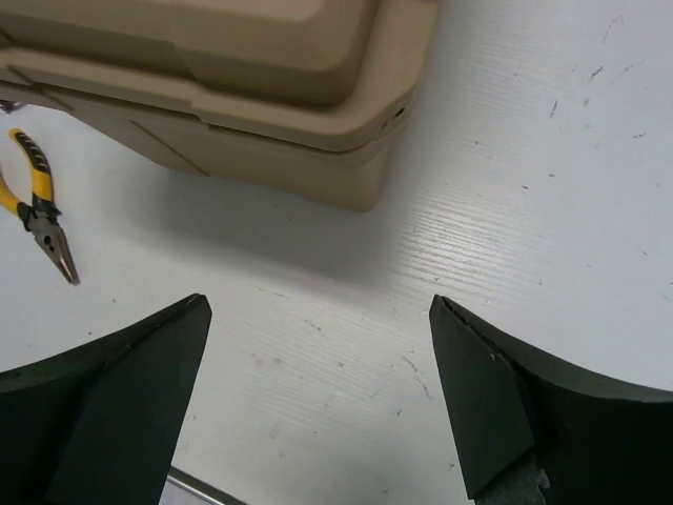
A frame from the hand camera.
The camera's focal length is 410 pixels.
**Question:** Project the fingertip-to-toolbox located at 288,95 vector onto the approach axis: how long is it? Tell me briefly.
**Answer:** Looks like 6.0 cm.

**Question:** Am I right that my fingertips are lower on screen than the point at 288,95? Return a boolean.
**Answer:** True.

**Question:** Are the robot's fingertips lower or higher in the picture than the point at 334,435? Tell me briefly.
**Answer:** The robot's fingertips are higher in the picture.

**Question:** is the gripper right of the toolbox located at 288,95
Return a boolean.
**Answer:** True

